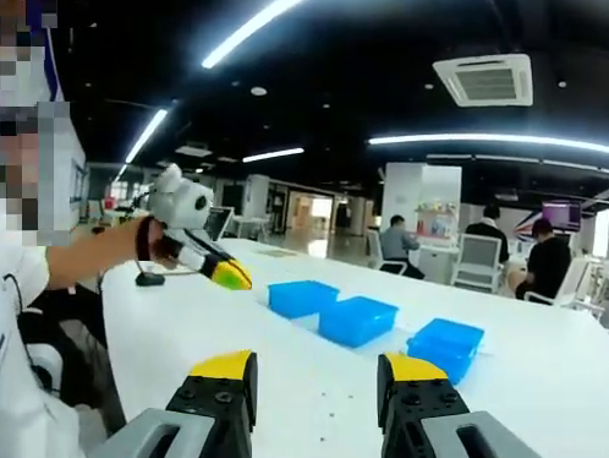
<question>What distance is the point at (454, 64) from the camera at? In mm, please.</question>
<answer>1634 millimetres</answer>
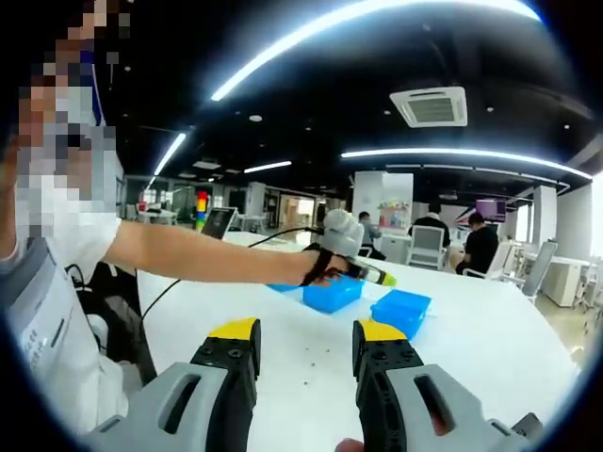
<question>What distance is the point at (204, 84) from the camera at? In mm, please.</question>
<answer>2020 millimetres</answer>
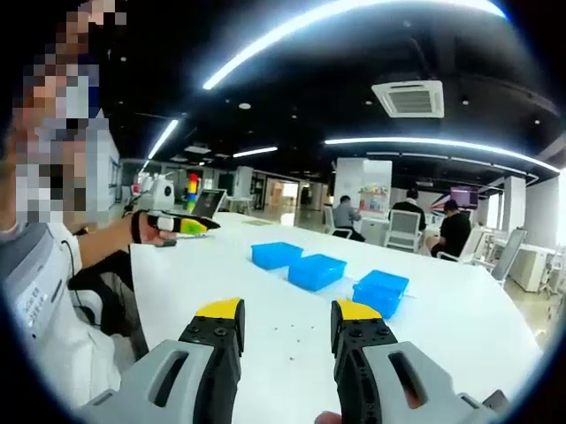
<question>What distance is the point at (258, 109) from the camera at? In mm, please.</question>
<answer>3160 millimetres</answer>
